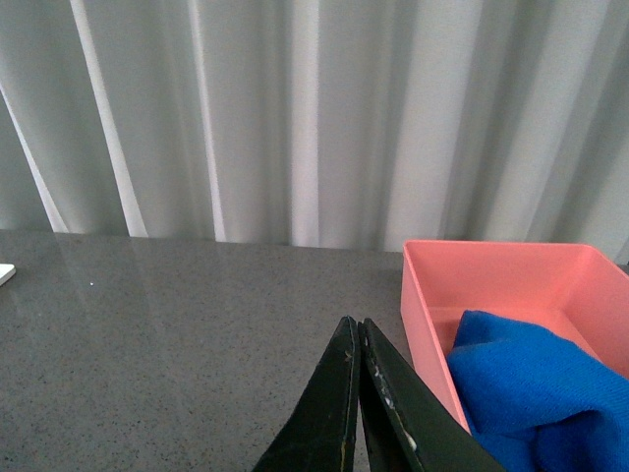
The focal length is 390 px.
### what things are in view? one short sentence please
there's a pink bin, a blue cloth, a dark grey table, a pale curtain, a black gripper and part of a white object at the left edge.

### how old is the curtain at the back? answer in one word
unknown

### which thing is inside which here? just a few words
blue cloth in the pink bin

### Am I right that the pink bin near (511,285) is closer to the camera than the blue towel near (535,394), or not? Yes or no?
No

